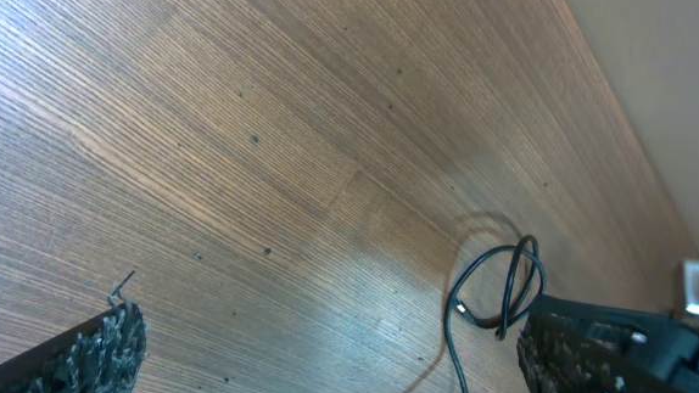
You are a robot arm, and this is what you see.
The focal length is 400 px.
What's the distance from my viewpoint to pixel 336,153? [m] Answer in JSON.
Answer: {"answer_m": 0.300}
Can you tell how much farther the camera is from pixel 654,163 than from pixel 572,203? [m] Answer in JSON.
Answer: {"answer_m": 0.087}
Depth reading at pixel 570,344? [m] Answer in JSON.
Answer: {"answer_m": 0.079}
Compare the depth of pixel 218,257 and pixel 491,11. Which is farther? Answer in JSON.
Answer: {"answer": "pixel 491,11"}
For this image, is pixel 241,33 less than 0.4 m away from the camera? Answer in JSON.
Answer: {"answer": true}
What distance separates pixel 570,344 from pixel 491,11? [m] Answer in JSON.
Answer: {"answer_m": 0.353}
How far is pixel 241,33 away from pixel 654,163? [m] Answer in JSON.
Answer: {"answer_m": 0.588}
